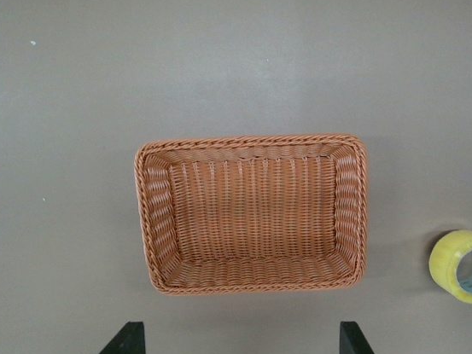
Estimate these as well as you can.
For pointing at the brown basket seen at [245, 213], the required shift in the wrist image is up.
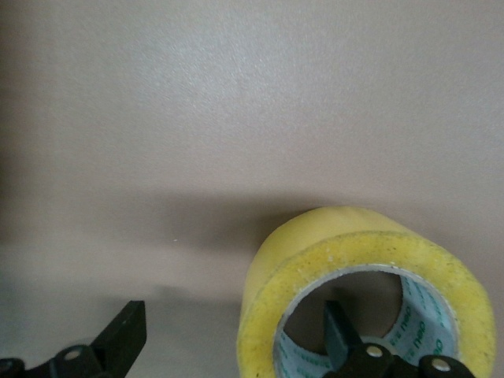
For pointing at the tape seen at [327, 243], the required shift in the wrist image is up.
